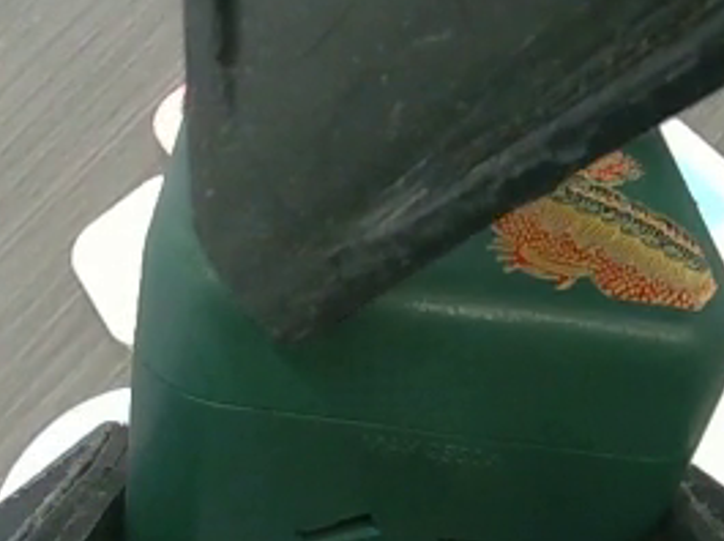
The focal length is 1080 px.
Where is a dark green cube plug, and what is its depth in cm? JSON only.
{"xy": [413, 498], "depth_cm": 10.3}
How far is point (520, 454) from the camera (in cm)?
10.0
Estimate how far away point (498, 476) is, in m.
0.10
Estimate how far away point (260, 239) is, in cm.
7.8
